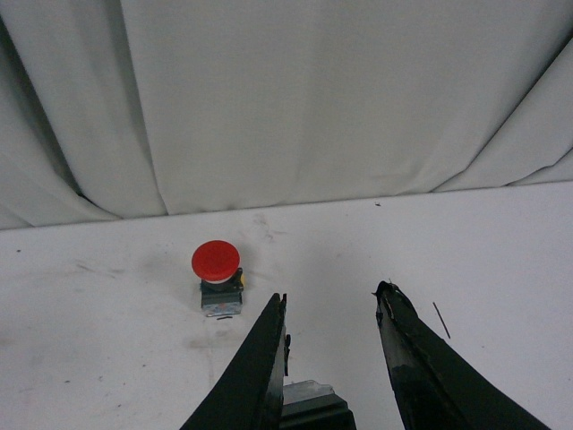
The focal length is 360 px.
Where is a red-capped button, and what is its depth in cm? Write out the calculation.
Pixel: (216, 260)
Edge pixels: (192, 261), (239, 261)
Size in pixels = 239 - 192 = 47 px
Actual size ~ 3.8 cm
Distance = focal length * actual size / size in pixels = 360 * 3.8 / 47 = 29.1 cm
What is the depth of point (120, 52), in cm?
23.5
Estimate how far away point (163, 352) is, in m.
0.310
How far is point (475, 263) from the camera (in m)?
0.394
